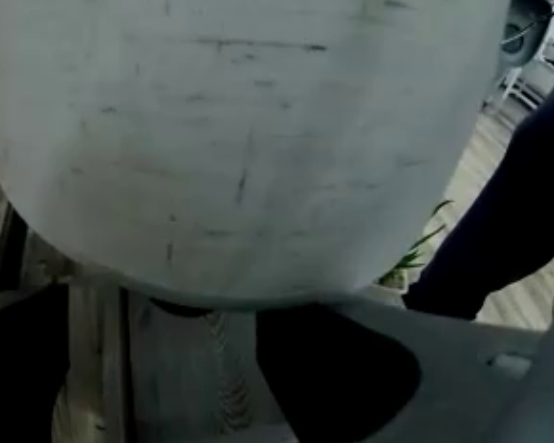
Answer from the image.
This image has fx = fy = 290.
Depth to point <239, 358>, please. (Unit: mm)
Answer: Roughly 255 millimeters.
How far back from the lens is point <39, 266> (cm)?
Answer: Roughly 51.4 centimeters.
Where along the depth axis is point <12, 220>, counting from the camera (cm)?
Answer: 46.1 centimeters.
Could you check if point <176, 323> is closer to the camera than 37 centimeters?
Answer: Yes
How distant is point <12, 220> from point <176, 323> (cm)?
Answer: Around 51.7 centimeters.
